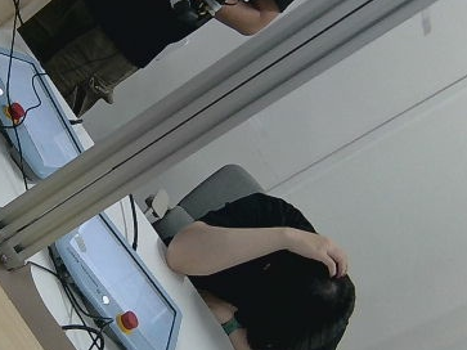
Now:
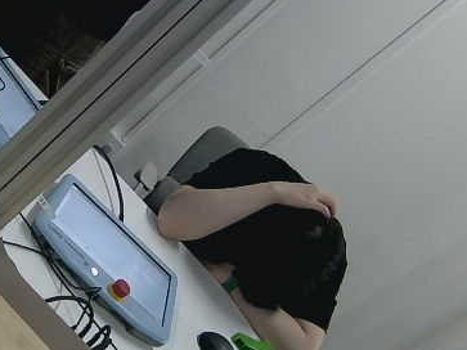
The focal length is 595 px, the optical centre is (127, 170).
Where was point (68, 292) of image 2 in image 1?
[79, 319]
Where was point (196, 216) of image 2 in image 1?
[207, 255]
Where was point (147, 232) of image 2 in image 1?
[157, 263]
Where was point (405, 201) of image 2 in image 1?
[409, 262]
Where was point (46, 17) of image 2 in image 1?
[85, 36]
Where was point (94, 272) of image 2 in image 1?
[105, 300]
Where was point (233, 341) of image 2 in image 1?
out of view
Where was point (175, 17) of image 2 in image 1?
[236, 80]
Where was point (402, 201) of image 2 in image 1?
[405, 261]
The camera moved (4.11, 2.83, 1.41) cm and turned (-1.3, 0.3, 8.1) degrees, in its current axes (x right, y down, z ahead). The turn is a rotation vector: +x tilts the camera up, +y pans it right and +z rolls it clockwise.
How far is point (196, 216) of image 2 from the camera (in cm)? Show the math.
Match in image 1: (207, 255)
Lens distortion: small
Corrected for the turn = (207, 255) rotated by (1.3, -0.3, -8.1) degrees = (214, 229)
Shift in x = 214 − 196 = 18 px
Pixels from centre = 214 − 127 = 87 px
Depth = (focal length × move right − pixels from centre × move ahead) / shift = (595 × 4.11 − 87 × 1.41) / 18 = (2445.45 − 122.67) / 18 = 2322.78 / 18 = 129.0 cm
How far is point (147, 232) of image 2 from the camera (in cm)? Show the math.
Match in image 1: (157, 263)
Lens distortion: small
Corrected for the turn = (157, 263) rotated by (1.3, -0.3, -8.1) degrees = (166, 244)
Shift in x = 166 − 147 = 19 px
Pixels from centre = 166 − 127 = 39 px
Depth = (focal length × move right − pixels from centre × move ahead) / shift = (595 × 4.11 − 39 × 1.41) / 19 = (2445.45 − 54.99) / 19 = 2390.46 / 19 = 125.8 cm
